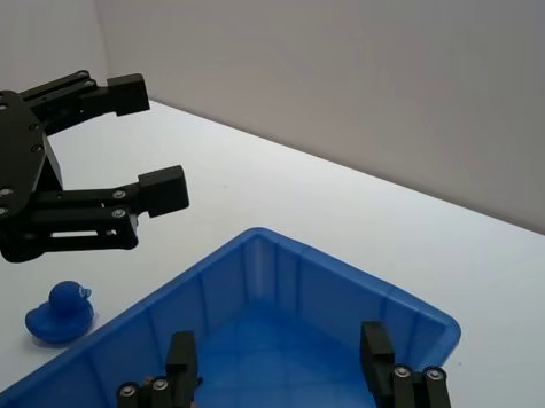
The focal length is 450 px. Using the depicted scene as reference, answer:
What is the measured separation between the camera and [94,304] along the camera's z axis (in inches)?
15.74

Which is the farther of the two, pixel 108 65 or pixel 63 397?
pixel 108 65

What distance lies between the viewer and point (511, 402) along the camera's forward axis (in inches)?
12.28

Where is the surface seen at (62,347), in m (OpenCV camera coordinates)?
(-0.170, 0.116, 0.355)

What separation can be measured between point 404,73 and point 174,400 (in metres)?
0.461

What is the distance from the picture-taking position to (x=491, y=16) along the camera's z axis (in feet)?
1.426

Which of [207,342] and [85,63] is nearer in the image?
[207,342]

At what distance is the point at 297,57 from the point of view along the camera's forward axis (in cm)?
59.3

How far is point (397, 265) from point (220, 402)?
0.725 ft

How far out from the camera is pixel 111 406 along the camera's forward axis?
296 millimetres

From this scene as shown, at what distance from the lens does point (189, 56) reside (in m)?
0.727

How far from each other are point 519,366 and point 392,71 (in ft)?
1.089

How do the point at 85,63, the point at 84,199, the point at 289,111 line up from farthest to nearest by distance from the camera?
the point at 85,63 > the point at 289,111 > the point at 84,199

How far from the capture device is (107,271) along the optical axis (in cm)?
43.9

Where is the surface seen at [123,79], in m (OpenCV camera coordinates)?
(-0.077, -0.064, 0.234)

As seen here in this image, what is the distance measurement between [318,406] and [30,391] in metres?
0.184

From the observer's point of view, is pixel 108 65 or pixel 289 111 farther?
pixel 108 65

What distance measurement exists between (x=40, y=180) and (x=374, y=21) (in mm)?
430

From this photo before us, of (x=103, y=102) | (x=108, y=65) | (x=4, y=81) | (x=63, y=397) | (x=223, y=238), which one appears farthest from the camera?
(x=108, y=65)

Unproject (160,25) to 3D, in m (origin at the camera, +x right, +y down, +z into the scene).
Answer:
(-0.183, -0.289, 0.743)

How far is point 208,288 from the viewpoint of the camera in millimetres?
340

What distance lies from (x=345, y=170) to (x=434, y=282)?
217 mm

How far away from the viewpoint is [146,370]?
0.312 metres
